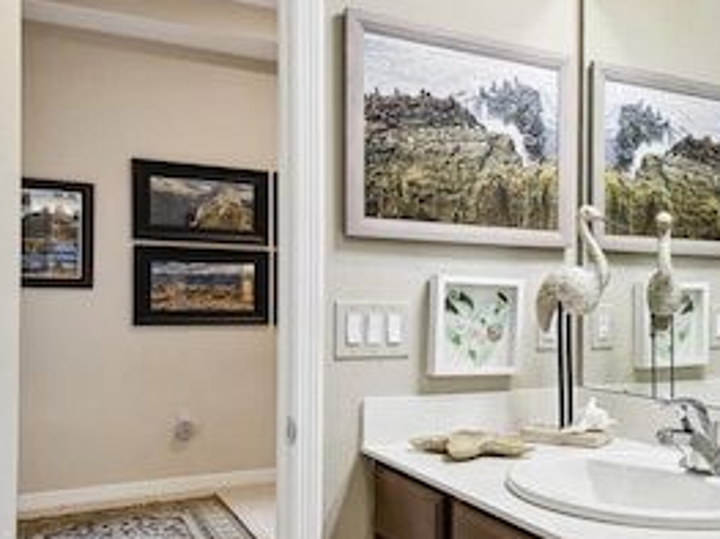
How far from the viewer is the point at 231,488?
16.2ft

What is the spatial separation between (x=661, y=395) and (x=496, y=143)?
0.71 metres

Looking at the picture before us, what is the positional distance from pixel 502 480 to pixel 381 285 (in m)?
0.55

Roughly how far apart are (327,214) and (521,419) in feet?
2.20

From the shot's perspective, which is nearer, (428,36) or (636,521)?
(636,521)

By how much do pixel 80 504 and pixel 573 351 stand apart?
3.59 meters

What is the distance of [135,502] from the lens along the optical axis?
15.6 ft

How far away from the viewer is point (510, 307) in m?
1.88

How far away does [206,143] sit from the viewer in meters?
5.02

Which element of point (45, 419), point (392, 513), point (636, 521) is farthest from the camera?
point (45, 419)

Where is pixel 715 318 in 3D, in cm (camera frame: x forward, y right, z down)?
(160, 77, 11)

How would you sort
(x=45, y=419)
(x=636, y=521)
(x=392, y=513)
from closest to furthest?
1. (x=636, y=521)
2. (x=392, y=513)
3. (x=45, y=419)

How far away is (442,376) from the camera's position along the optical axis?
1819 millimetres

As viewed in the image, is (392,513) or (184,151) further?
(184,151)

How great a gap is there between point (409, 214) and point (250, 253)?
3.40m

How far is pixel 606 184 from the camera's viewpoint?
6.21 ft

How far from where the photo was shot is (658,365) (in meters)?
1.73

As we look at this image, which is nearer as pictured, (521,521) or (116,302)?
(521,521)

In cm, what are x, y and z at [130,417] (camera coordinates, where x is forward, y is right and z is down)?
(485, -123, 84)

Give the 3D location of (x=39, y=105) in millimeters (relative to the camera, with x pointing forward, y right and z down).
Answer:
(4710, -1607, -854)

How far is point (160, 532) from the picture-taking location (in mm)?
4139

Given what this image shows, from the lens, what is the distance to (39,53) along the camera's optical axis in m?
4.72

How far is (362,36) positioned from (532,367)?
86 centimetres
